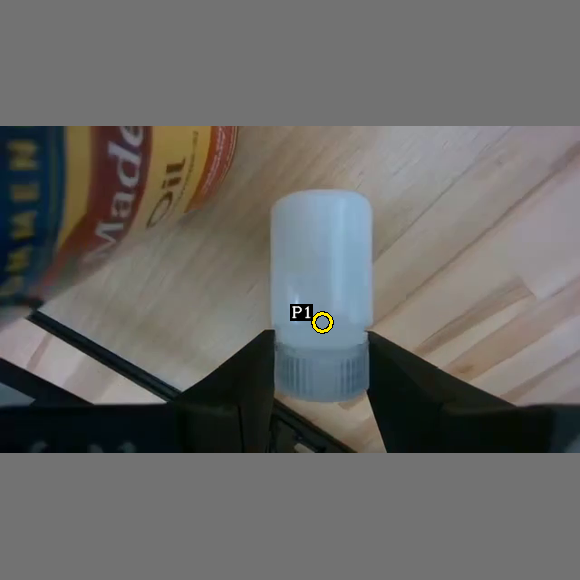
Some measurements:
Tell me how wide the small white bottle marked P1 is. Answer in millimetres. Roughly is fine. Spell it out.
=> thirty-one millimetres
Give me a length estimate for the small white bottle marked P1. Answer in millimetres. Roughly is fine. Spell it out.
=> sixty-one millimetres
